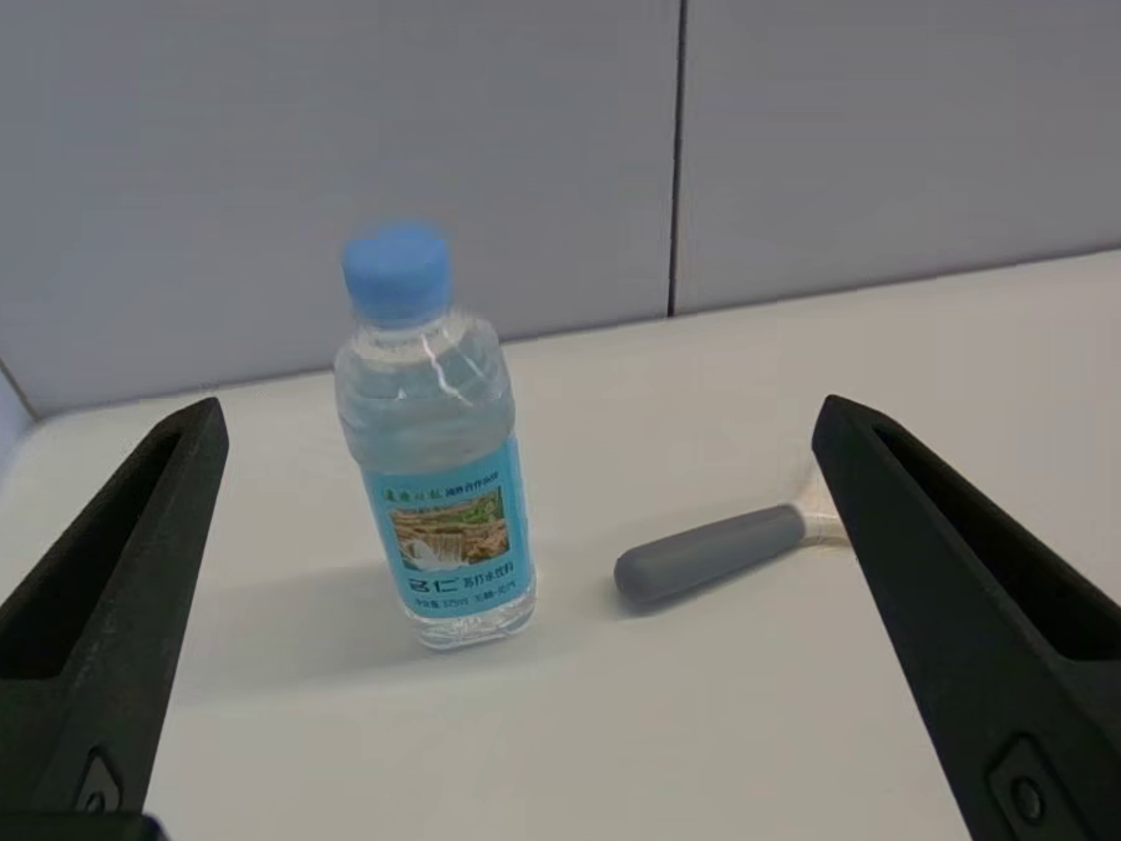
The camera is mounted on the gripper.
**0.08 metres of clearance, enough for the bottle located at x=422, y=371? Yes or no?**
yes

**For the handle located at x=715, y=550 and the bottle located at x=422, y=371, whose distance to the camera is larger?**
handle

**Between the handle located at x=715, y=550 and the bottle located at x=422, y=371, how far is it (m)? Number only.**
0.161

